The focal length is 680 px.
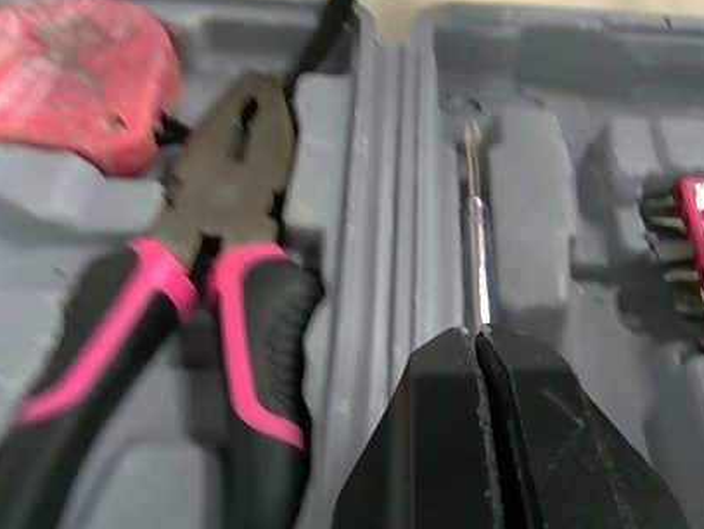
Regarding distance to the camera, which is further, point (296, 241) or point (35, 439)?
point (296, 241)

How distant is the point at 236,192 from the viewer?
0.504 ft

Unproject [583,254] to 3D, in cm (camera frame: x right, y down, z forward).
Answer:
(5.4, -0.2, 15.5)

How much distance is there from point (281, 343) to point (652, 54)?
136 mm

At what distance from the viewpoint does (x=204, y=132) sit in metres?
0.166

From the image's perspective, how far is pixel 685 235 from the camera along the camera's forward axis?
15.0 centimetres

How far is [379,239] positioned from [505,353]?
65mm

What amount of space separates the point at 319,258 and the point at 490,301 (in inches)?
1.48

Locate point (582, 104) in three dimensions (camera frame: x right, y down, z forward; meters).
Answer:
(0.065, -0.045, 0.188)

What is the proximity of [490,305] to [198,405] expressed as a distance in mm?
62

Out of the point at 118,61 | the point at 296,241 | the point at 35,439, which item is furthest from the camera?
the point at 118,61

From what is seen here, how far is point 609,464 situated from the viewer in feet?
0.205

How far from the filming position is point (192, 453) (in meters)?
0.127

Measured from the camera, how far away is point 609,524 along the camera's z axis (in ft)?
0.185

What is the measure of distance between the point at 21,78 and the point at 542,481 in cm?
16.7

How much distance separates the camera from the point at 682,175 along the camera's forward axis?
0.519ft

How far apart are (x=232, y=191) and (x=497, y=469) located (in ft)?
0.335

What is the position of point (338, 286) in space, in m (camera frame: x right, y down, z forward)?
(-0.003, 0.004, 0.136)

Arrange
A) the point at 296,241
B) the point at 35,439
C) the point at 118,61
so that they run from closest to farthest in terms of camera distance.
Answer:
the point at 35,439 → the point at 296,241 → the point at 118,61

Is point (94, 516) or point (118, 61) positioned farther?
point (118, 61)

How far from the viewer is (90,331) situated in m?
0.130

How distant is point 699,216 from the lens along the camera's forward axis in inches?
5.86

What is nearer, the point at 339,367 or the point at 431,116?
the point at 339,367
